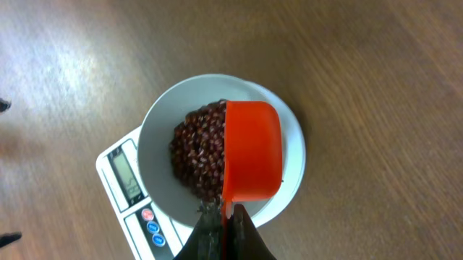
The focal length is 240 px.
Query: How far ahead of the fingertips is the white scale at pixel <156, 235>, measured along the gripper's pointing direction, in centimeters? Round it. Digits only.
Result: 11
Query: Please state the horizontal and vertical adjustment that aligns the gripper's axis with the orange scoop at pixel <249, 181>. I need it in centimeters. Round it. Digits only. Count right and down as positive.
Result: (1, -1)
Query: Fingertips to the white bowl at pixel <201, 89>: how far, in centimeters? Round it. Digits only.
Result: 13
